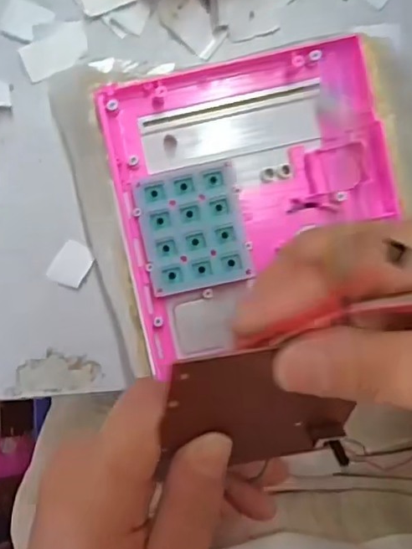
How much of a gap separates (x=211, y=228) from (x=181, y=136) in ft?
0.16

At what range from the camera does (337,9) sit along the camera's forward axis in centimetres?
32.0

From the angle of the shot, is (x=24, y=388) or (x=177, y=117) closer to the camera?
(x=177, y=117)

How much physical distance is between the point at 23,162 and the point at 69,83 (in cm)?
5.5

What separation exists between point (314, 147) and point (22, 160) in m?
0.16

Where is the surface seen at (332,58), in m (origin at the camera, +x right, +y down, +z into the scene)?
(0.061, -0.107, 0.281)

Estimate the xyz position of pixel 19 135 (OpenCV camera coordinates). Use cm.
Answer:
(-10.6, -7.8, 30.6)

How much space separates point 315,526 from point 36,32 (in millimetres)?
341

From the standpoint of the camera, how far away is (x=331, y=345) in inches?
6.59

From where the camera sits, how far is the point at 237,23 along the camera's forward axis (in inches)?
12.16

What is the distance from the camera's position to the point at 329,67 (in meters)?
0.28

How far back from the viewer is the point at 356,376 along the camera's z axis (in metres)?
0.17

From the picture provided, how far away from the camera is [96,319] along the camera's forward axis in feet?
1.05

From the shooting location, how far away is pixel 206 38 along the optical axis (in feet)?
1.02

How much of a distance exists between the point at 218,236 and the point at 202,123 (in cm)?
5.9

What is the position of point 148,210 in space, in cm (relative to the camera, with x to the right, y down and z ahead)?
(-3.0, -3.2, 28.0)

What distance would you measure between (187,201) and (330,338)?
5.30 inches

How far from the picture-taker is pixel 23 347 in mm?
318

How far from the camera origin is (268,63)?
0.928ft
